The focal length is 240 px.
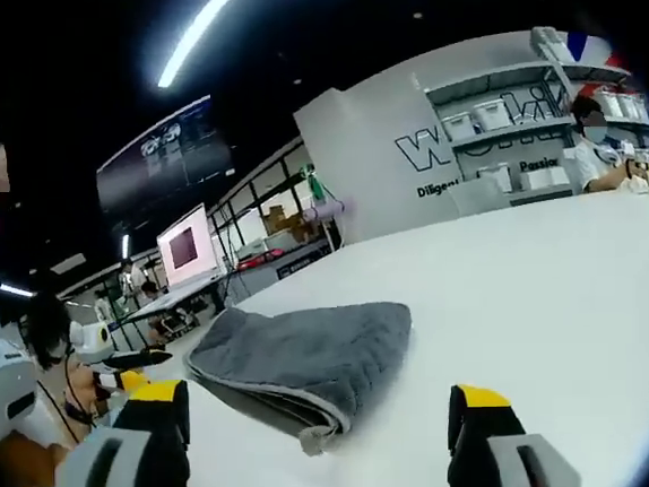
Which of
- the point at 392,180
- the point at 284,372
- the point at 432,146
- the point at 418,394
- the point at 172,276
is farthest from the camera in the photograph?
the point at 392,180

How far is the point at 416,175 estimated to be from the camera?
2.53 m

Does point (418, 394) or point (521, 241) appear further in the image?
point (521, 241)

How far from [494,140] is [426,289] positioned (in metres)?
2.54

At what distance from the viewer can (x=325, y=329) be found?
0.28 metres

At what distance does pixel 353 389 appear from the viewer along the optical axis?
0.504ft

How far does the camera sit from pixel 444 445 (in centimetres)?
9.9

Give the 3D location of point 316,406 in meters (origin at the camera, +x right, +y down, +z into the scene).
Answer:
(-0.006, 0.117, 0.144)

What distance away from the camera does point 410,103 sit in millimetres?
2302

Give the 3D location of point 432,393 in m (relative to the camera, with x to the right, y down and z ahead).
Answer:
(0.092, 0.123, 0.156)

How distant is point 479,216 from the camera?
85.5 centimetres

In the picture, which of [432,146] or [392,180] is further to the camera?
[392,180]

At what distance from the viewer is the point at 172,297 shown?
0.59 metres

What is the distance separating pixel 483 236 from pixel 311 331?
0.54 metres

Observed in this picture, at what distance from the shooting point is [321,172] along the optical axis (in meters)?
3.12

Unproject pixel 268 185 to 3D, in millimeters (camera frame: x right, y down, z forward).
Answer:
(-1102, -1166, 4572)

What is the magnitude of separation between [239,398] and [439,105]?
2.87 metres

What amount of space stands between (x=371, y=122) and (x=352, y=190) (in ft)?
3.02

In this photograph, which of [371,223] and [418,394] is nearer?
[418,394]

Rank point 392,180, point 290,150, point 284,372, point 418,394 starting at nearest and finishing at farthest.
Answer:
point 418,394
point 284,372
point 392,180
point 290,150

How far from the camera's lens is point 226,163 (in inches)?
28.25

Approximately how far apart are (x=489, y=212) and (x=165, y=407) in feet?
3.70

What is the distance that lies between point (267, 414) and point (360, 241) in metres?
2.97
